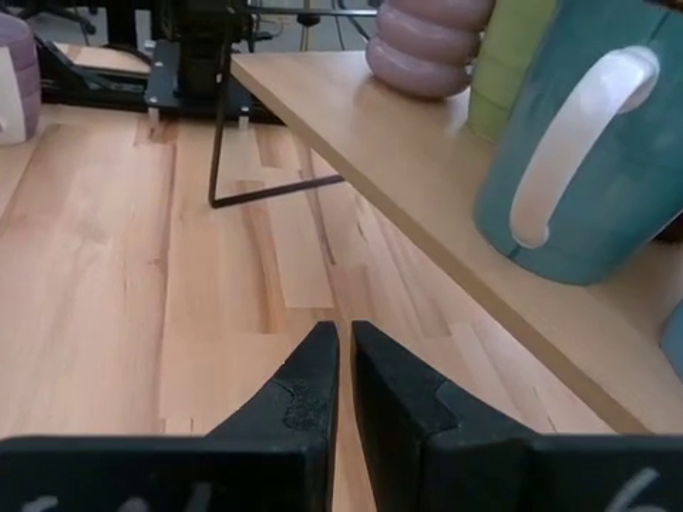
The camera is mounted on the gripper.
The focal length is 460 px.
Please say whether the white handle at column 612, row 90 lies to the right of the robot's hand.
yes
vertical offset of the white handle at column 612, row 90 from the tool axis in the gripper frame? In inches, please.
It's 2.2 in up in the gripper's frame.
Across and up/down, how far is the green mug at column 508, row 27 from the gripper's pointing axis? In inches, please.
Go 4.5 in right and 3.5 in up.
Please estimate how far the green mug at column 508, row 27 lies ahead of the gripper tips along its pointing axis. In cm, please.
Roughly 21.6 cm ahead of the tips.
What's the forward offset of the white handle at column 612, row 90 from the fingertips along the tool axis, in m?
Close to 0.058 m.
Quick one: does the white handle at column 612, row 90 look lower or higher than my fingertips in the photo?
In the photo, the white handle at column 612, row 90 appears higher than the fingertips.
